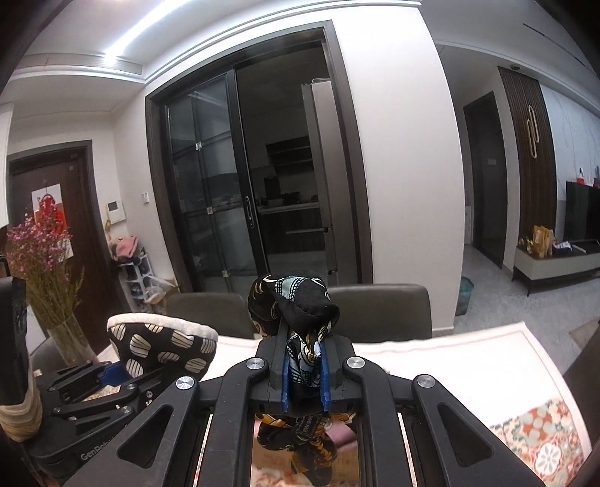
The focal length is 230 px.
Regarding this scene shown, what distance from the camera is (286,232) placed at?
348.9cm

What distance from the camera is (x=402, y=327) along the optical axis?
58.9cm

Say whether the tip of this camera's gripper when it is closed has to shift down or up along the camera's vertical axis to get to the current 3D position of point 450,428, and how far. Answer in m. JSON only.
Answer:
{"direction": "down", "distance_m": 0.018}

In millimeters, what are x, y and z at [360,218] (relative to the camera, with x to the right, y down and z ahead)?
(319, -225, 1263)

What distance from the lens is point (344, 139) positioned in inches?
47.55

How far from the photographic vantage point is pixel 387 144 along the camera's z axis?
1.08 m

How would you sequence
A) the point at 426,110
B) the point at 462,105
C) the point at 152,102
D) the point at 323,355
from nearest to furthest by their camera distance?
the point at 323,355
the point at 426,110
the point at 152,102
the point at 462,105

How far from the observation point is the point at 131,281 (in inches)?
64.44

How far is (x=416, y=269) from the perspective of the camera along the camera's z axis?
128.8cm

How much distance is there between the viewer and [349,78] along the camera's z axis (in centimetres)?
97.6

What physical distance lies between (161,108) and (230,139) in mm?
819

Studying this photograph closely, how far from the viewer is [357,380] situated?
0.07 m

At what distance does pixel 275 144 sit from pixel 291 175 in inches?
22.56

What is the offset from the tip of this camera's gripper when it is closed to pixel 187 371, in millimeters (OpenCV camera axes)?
(-95, 55, 26)

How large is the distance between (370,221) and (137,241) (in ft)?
6.24

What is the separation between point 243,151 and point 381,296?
125.3 cm

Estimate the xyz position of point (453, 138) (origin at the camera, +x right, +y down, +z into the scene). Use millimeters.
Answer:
(832, -665, 951)

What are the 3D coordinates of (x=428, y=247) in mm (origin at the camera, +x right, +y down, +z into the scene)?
(736, -61, 1222)

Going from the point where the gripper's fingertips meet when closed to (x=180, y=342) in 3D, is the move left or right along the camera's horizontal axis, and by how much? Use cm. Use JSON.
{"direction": "left", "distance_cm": 9.3}

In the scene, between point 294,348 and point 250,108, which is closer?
point 294,348

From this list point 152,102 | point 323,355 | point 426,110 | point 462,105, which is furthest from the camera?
point 462,105

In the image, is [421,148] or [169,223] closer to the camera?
[421,148]

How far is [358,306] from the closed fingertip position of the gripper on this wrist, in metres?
0.54

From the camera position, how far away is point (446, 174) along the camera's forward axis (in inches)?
40.97

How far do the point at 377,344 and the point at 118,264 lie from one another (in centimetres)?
209.1

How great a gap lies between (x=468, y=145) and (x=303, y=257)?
3.03 metres

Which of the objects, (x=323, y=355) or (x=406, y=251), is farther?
(x=406, y=251)
